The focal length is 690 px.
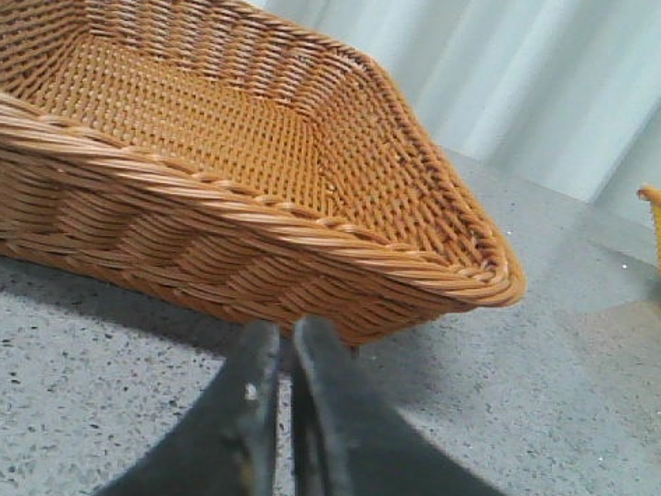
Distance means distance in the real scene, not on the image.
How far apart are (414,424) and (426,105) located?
0.508 metres

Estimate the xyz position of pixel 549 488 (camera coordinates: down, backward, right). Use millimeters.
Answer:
(90, -275, 82)

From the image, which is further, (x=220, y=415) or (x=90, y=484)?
(x=90, y=484)

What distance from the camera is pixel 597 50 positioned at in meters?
0.725

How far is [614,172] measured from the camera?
76.4 centimetres

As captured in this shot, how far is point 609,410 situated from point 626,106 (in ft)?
1.538

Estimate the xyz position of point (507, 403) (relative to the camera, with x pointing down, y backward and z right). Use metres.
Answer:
(0.068, -0.314, 0.077)

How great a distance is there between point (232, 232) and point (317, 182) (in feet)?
0.625

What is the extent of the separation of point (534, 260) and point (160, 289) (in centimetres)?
32.3

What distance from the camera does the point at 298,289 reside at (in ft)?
0.816

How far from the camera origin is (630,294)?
52.8cm

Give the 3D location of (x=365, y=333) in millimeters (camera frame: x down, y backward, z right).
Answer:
(33, -273, 13)

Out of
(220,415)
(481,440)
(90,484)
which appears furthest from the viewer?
(481,440)

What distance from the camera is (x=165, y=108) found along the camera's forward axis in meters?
0.396

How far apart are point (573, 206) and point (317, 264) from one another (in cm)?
53.9

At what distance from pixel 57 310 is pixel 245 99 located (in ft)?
0.916

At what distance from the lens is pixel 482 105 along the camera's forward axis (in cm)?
70.7

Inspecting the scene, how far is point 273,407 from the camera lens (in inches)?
3.36

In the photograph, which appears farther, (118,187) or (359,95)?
(359,95)

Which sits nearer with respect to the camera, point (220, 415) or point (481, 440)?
point (220, 415)

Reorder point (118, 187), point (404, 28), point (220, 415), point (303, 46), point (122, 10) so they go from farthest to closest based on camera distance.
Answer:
point (404, 28)
point (303, 46)
point (122, 10)
point (118, 187)
point (220, 415)

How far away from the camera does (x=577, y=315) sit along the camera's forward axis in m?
0.445

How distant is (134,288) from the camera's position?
0.827 feet
